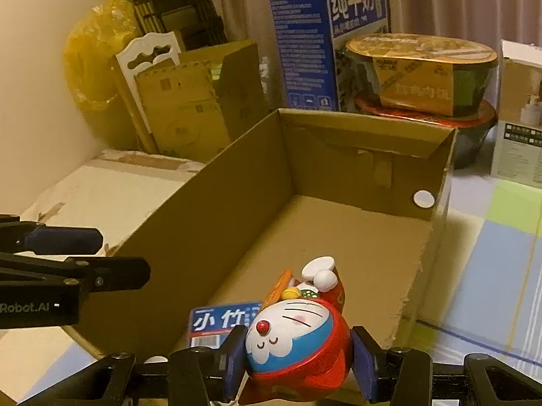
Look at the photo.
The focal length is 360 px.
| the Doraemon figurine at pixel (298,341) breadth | 4 cm |
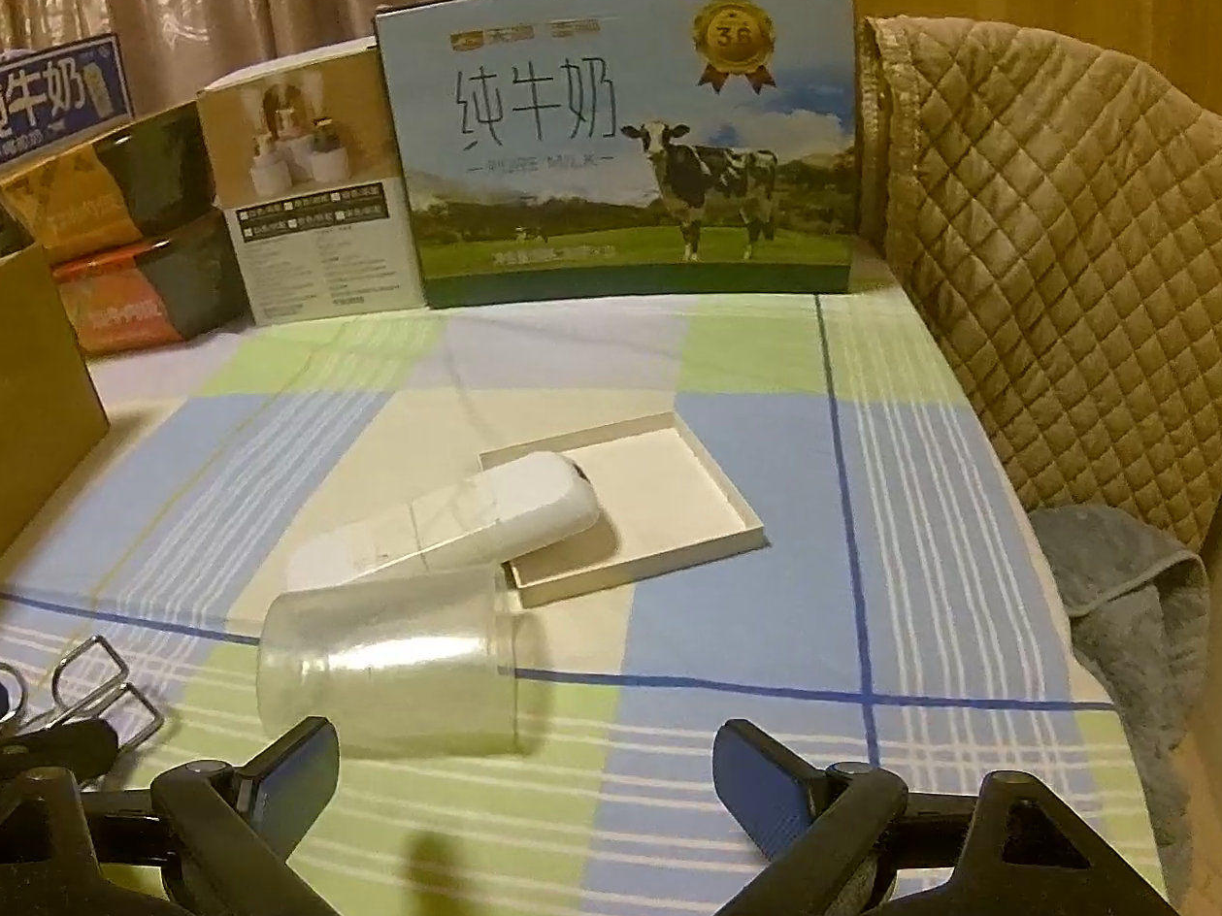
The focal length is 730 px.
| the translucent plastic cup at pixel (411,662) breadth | 5 cm |
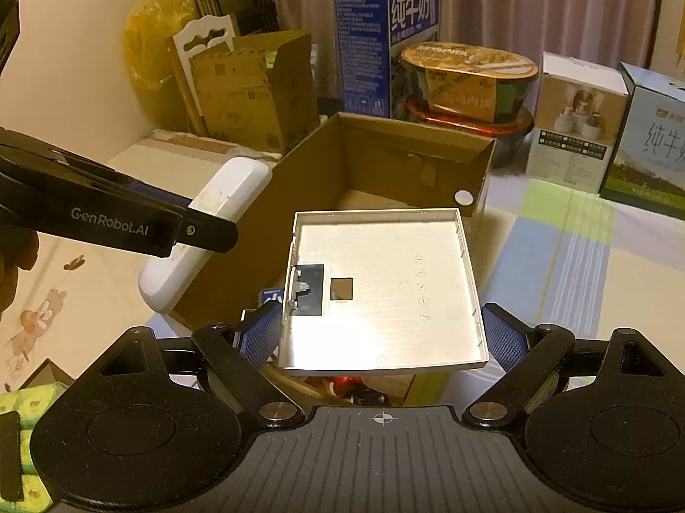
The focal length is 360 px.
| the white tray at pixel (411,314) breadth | 8 cm |
